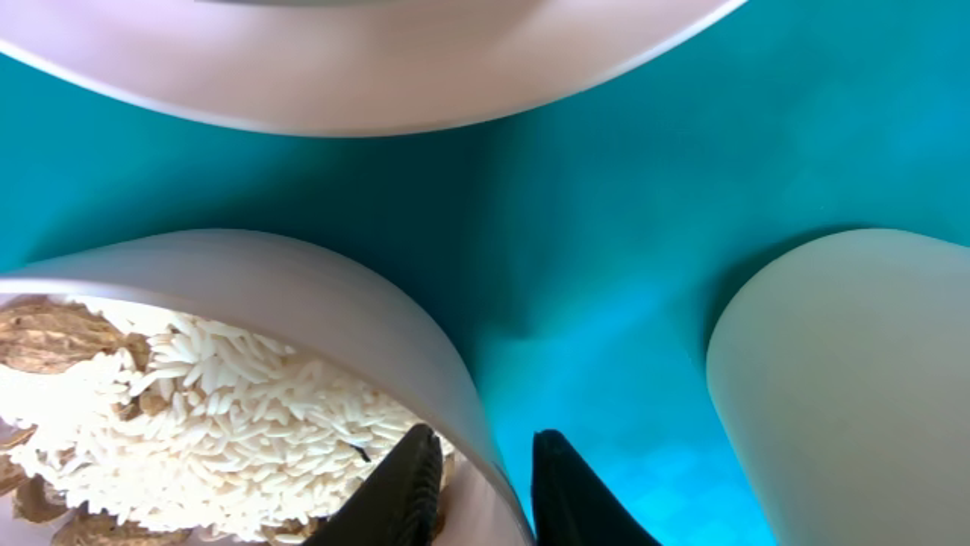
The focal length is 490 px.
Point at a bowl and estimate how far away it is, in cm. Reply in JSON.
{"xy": [349, 67], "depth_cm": 7.3}
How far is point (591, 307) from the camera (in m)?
0.111
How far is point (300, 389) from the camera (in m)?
0.092
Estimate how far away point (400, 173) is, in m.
0.097
